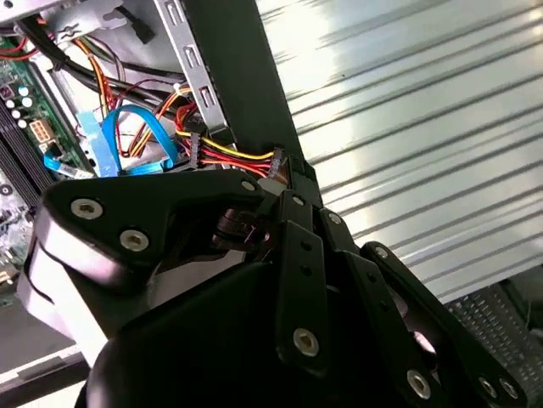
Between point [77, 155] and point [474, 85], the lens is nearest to point [77, 155].
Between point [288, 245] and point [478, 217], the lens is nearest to point [288, 245].
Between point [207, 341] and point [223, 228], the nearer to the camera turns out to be point [207, 341].
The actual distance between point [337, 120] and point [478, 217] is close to twenty-six centimetres.
